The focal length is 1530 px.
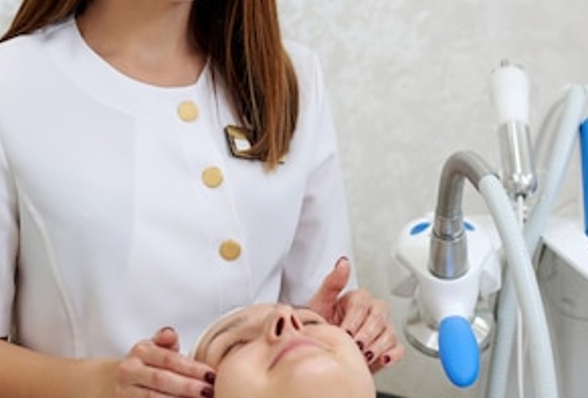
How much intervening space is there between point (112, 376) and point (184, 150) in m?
0.29

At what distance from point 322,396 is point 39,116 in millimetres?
479

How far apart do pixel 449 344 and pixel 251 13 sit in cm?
45

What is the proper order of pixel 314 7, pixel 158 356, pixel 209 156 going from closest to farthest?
pixel 158 356 → pixel 209 156 → pixel 314 7

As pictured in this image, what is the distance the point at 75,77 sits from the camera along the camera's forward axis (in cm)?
169

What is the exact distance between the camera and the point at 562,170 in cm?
189

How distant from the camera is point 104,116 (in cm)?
169

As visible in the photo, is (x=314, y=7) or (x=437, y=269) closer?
(x=437, y=269)

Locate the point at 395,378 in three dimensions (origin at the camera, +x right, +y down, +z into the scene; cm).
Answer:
(18, 33, 281)

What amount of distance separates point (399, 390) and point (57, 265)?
124cm

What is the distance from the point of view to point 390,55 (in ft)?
8.88

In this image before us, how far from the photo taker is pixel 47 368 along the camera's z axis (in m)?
1.62

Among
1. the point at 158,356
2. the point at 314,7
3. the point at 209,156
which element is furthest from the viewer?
the point at 314,7

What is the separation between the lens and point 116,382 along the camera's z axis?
1.48 metres

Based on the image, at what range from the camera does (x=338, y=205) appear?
6.19 ft

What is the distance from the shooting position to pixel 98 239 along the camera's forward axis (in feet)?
5.47

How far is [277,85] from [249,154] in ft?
0.29

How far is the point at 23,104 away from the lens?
166 centimetres

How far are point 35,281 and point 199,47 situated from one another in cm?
34

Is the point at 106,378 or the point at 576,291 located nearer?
the point at 106,378

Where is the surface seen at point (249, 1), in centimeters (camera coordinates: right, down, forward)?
(-5, -23, 177)

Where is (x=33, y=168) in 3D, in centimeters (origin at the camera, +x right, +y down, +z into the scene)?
(-28, -3, 165)
